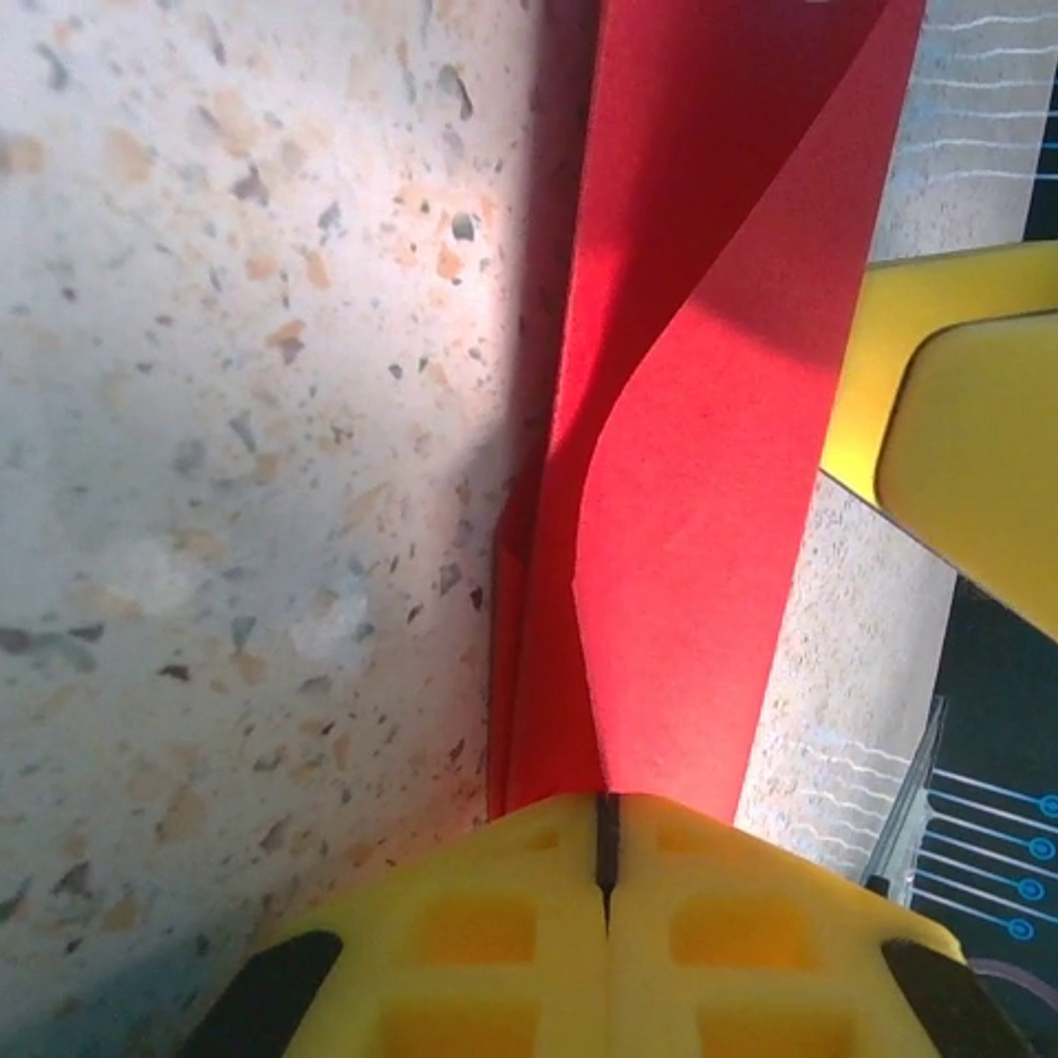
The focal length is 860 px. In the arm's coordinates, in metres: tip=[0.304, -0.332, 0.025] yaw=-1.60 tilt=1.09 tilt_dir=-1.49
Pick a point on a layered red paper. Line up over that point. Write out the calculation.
Layered red paper: at (741, 126)
Where the gripper would land: (506, 803)
Gap right in the image ≈ 0.034 m
Gap up in the image ≈ 0.072 m
Image right, in the arm's axes = (cos(yaw), sin(yaw)) = (cos(-1.60), sin(-1.60)) = (-0.029, -1.000)
Image up, in the arm's axes = (-sin(yaw), cos(yaw)) = (1.000, -0.029)
Move = gap right * image right + gap up * image up = 0.034 * (-0.029, -1.000) + 0.072 * (1.000, -0.029) = (0.071, -0.036) m
Target = tip + move = (0.304, -0.332) + (0.071, -0.036) = (0.375, -0.368) m
Distance to move = sqrt(0.071^2 + (-0.036)^2) = 0.080 m
Lined up already (within 0.02 m)? 0.080 >= 0.02, so no
